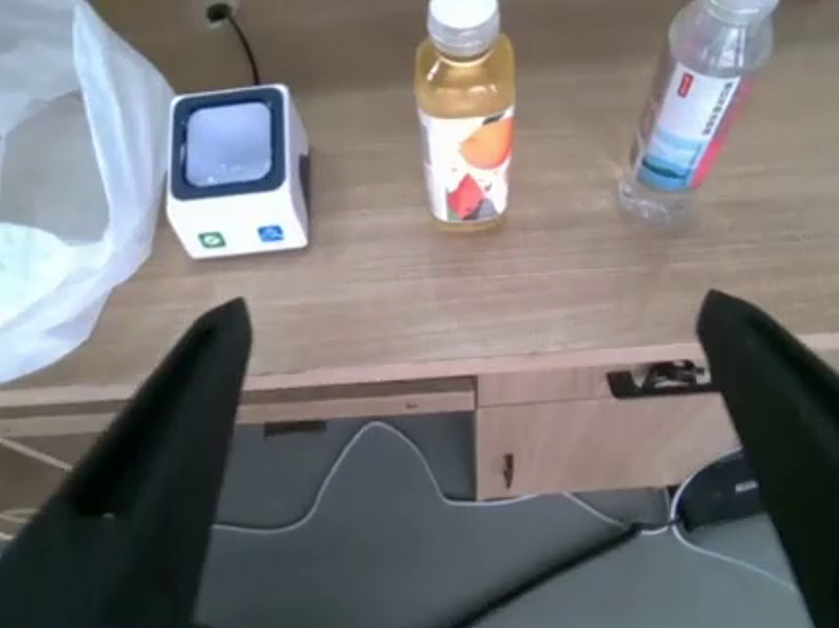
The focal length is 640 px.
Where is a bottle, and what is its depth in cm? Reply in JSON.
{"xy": [451, 96], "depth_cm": 37.3}
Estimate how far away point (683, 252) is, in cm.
47.6
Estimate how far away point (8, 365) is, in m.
0.43
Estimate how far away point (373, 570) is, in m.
1.06
